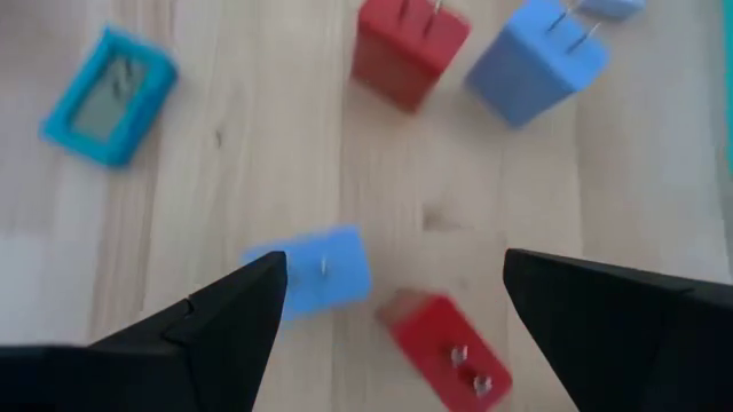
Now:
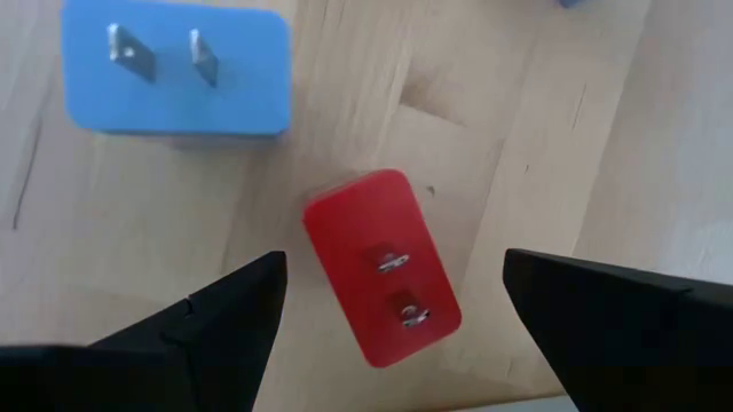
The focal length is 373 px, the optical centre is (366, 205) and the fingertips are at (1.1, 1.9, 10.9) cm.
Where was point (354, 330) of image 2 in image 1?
[442, 399]
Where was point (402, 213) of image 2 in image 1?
[455, 320]
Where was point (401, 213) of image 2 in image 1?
[454, 320]
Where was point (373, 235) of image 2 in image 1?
[440, 338]
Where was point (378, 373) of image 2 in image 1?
out of view
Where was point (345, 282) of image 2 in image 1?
[431, 373]
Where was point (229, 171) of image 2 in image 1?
[328, 319]
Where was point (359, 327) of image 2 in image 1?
[445, 398]
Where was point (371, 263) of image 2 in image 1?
[444, 356]
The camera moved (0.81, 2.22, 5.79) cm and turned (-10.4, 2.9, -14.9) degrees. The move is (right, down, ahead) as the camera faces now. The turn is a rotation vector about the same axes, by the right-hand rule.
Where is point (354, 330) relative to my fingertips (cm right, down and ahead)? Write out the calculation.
Match in image 1: (442, 399)
Lens distortion: small
With the camera's turn undone = (442, 399) rotated by (10.4, -2.9, 14.9) degrees = (378, 329)
Disparity in x = 378 - 354 = 24 px
Pixels from centre = 378 - 366 = 12 px
Depth = (focal length × move right - pixels from centre × move ahead) / disparity = (373 × 0.81 - 12 × 5.79) / 24 = (302.13 - 69.48) / 24 = 232.65 / 24 = 9.7 cm
Right of the camera = (x - centre x) × depth / focal length = (354 - 366) × 9.7 / 373 = -0.3 cm
Down from the camera = (y - centre y) × depth / focal length = (330 - 205) × 9.7 / 373 = 3.3 cm
From the fingertips = (right, down, depth) - fingertips = (-0.3, 3.3, 9.7) - (1.1, 1.9, 10.9) = (-1.4, 1.4, -1.2) cm
Between the fingers? yes
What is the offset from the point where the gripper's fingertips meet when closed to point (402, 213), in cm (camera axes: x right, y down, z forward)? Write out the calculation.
Match in image 1: (455, 320)
Lens distortion: small
With the camera's turn undone = (455, 320) rotated by (10.4, -2.9, 14.9) degrees = (410, 264)
Disparity in y = 264 - 213 = 51 px
Pixels from centre = 264 - 205 = 59 px
Depth = (focal length × move down - pixels from centre × move ahead) / disparity = (373 × 2.22 - 59 × 5.79) / 51 = (828.06 - 341.61) / 51 = 486.45 / 51 = 9.5 cm
Right of the camera = (x - centre x) × depth / focal length = (402 - 366) × 9.5 / 373 = 0.9 cm
Down from the camera = (y - centre y) × depth / focal length = (213 - 205) × 9.5 / 373 = 0.2 cm
From the fingertips = (right, down, depth) - fingertips = (0.9, 0.2, 9.5) - (1.1, 1.9, 10.9) = (-0.2, -1.7, -1.4) cm
Between the fingers? no
